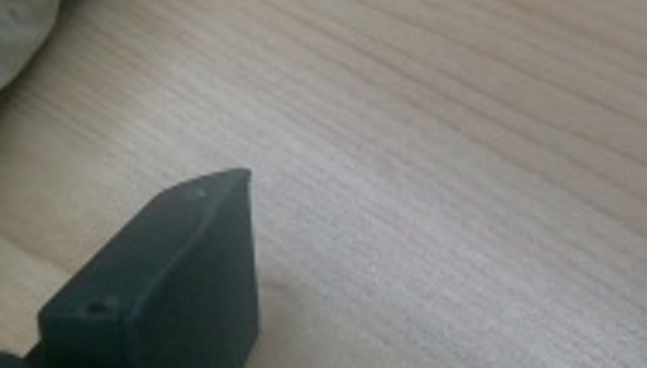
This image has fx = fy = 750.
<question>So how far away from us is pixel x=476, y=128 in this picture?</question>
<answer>Somewhere near 119 mm.</answer>
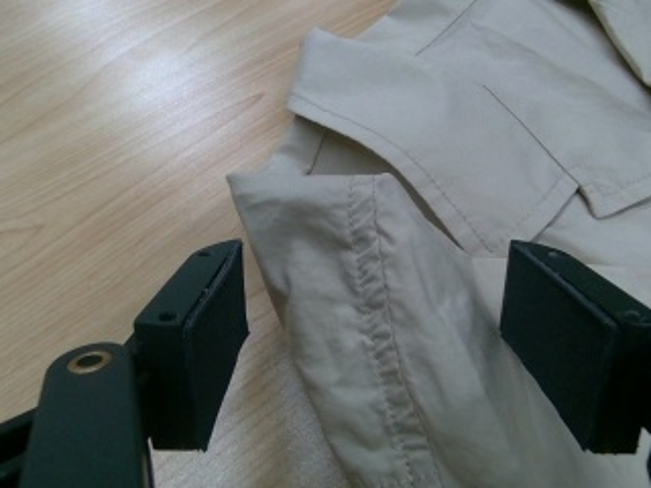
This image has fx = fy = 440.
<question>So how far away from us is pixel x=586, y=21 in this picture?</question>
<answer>Somewhere near 175 mm.</answer>
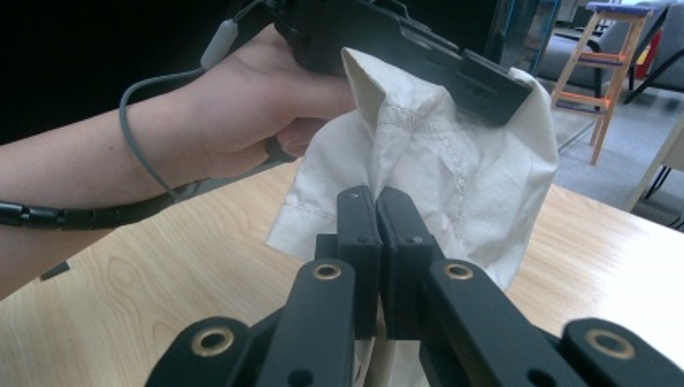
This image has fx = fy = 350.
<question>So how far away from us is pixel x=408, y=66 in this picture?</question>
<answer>Somewhere near 156 mm.</answer>
